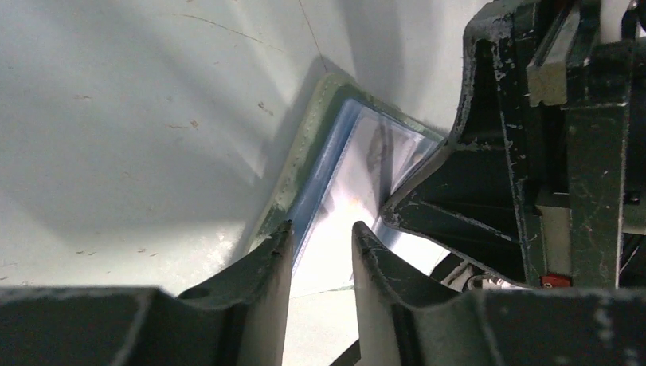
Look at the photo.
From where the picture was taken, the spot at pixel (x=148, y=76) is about 10.3 centimetres away.
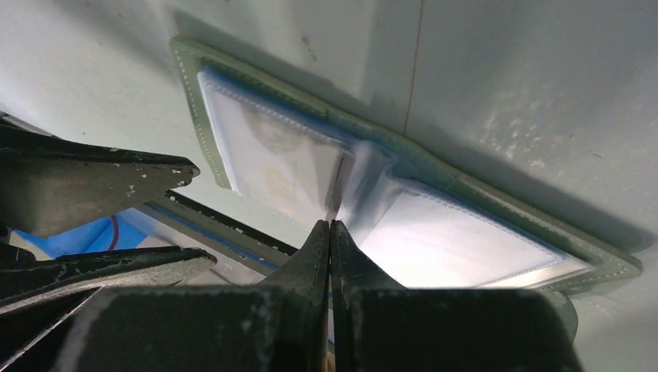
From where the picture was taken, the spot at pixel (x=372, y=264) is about 9.4 centimetres away.
